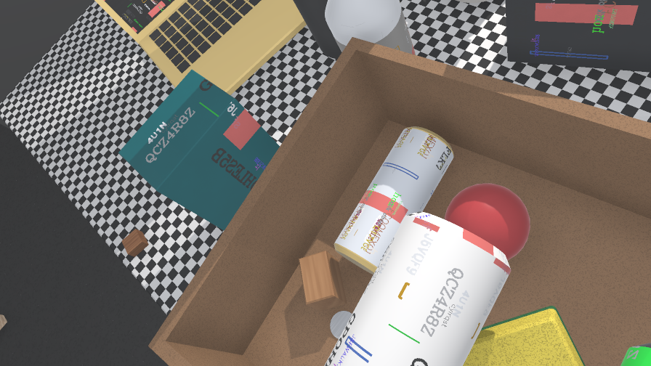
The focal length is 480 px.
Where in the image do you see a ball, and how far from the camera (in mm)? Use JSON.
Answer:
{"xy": [492, 216], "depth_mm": 360}

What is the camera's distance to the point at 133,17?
0.684 meters

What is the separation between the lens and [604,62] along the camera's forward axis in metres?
0.440

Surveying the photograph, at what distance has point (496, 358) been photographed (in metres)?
0.297

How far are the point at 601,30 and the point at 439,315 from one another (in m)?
0.303

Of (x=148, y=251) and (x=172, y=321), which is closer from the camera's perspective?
(x=172, y=321)

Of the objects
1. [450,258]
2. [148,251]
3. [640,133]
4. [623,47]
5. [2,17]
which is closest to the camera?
[450,258]

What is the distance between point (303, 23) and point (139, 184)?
290mm

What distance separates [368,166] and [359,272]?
0.110 m

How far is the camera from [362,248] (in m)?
0.401

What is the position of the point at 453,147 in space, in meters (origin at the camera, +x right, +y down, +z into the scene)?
(0.125, -0.034, 0.466)

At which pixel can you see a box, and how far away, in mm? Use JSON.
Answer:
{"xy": [201, 149], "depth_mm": 382}

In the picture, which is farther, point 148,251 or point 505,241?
point 148,251

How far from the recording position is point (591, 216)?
397mm

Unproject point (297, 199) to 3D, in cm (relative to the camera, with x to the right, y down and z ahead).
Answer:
(-2.5, 1.5, 42.5)

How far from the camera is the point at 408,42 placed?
461 mm

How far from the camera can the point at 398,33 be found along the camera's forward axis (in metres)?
0.436

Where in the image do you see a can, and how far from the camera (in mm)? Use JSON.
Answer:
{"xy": [394, 195], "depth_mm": 410}

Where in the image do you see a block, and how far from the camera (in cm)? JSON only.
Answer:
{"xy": [134, 242], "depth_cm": 54.9}

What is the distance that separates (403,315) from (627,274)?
0.722 feet

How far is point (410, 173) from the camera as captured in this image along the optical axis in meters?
0.414
